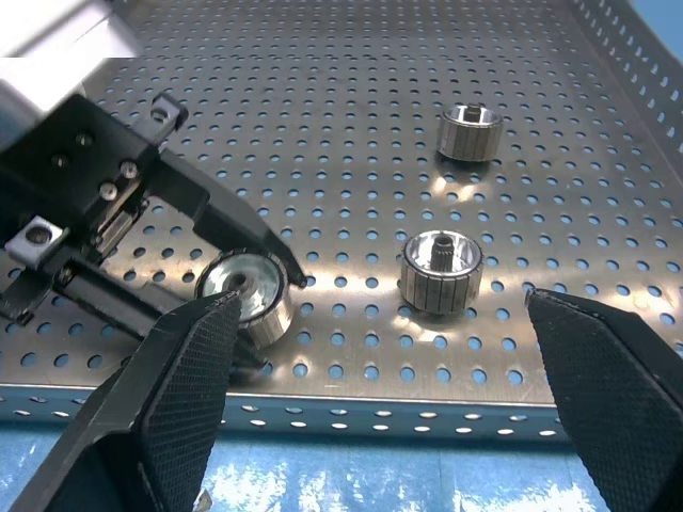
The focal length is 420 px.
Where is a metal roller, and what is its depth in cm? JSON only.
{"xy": [442, 261], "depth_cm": 18.5}
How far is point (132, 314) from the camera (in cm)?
14.4
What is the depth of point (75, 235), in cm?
13.1
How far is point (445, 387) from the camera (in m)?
0.178
